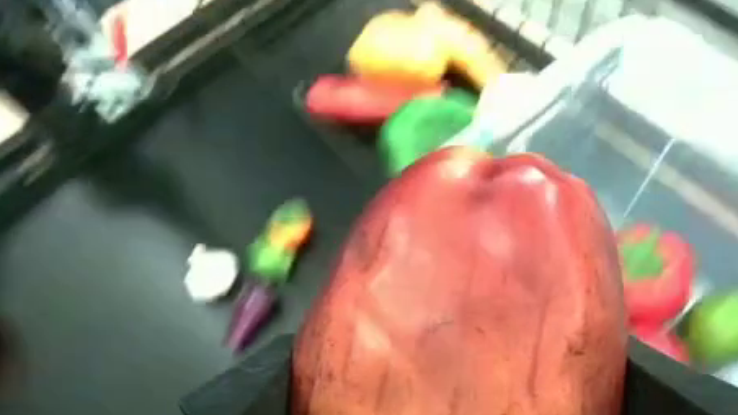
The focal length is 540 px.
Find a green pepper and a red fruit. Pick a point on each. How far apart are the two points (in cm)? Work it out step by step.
Green pepper: at (729, 322), depth ~ 33.4 cm
Red fruit: at (459, 373), depth ~ 8.3 cm
Gap in the image plane ~ 19.3 cm
Depth gap = 33.4 - 8.3 = 25.1 cm
Total distance = sqrt(gap in the image plane**2 + depth gap**2) = sqrt(19.3**2 + 25.1**2) = 31.7 cm
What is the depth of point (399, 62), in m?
0.454
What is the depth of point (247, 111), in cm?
52.4
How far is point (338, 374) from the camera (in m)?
0.086
